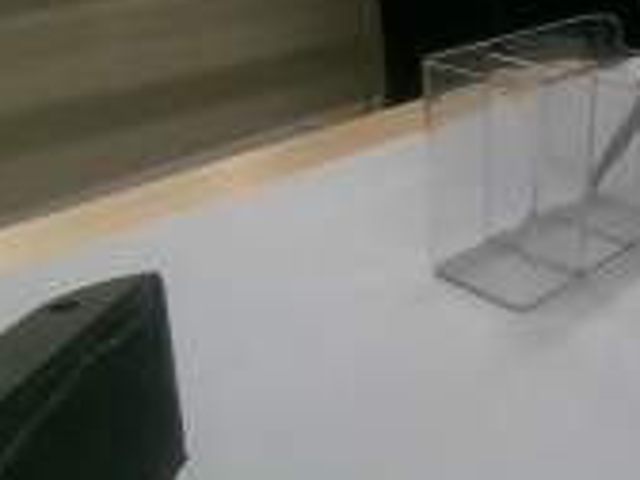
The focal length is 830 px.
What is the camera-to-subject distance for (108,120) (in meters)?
1.687

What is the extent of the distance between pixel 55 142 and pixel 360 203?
1282 mm

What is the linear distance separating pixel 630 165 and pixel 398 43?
1.296m

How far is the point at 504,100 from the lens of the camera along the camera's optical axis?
1.038 ft

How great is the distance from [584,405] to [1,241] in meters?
0.350

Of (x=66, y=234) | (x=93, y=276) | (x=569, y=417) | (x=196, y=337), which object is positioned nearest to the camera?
(x=569, y=417)

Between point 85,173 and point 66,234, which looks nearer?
point 66,234

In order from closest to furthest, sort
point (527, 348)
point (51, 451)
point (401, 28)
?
point (51, 451) < point (527, 348) < point (401, 28)

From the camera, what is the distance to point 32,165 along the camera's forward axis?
1.620 m

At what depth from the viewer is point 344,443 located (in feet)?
0.932

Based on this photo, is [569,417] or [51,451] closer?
[51,451]

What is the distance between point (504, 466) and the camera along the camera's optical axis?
10.41 inches

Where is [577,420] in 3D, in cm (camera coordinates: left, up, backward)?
(-9.0, -6.4, -27.8)

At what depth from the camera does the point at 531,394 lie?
0.296 meters

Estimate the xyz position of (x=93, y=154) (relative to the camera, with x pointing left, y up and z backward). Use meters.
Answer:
(0.414, 0.162, -1.688)

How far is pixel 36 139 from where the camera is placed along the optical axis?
1.608 meters

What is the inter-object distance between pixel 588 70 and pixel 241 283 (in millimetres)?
182

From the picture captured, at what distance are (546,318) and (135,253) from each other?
20.5cm

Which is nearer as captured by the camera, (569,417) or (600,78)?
(569,417)

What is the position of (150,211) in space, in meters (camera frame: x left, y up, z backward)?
(0.098, 0.017, -0.529)

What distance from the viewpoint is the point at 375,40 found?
2077 mm

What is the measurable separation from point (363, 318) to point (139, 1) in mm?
1434

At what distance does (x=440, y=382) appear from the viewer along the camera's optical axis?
0.308 m
